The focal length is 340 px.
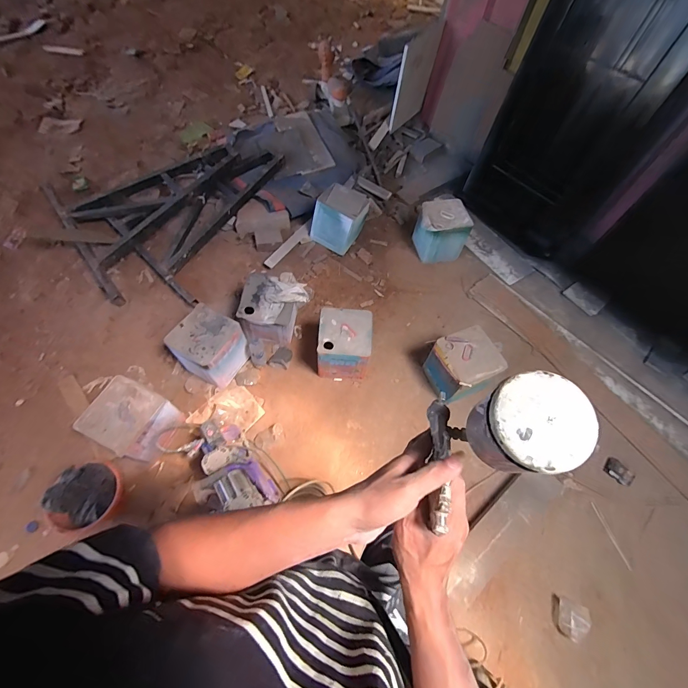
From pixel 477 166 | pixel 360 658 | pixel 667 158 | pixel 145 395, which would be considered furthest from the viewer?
pixel 477 166

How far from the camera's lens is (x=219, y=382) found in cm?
151.1

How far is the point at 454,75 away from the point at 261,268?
1768 mm

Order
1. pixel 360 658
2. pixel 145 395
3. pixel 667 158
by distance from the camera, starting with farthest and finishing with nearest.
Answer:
1. pixel 667 158
2. pixel 145 395
3. pixel 360 658

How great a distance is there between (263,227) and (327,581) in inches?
70.28

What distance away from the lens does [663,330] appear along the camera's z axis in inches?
67.51

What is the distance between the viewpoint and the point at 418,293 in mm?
1864

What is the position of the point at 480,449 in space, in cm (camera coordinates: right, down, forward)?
(13.4, 10.4, 33.2)

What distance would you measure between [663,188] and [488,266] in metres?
0.831

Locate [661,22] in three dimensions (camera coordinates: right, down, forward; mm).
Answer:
(1253, -1269, 1329)

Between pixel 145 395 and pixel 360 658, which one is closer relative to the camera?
pixel 360 658

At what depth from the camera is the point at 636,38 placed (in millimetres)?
1402

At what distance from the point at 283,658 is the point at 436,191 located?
239.1 cm

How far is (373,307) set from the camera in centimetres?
182.1

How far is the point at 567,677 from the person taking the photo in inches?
43.78

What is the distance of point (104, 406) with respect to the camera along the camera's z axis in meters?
1.263

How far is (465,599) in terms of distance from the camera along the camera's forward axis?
1179mm

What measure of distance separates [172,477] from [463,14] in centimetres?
290.4

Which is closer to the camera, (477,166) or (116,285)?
(116,285)

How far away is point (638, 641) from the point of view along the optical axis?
1172 millimetres

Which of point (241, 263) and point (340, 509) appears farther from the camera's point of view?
point (241, 263)

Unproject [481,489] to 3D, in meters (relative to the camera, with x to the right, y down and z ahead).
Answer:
(0.561, 0.593, 1.376)

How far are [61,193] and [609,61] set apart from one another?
2984 mm
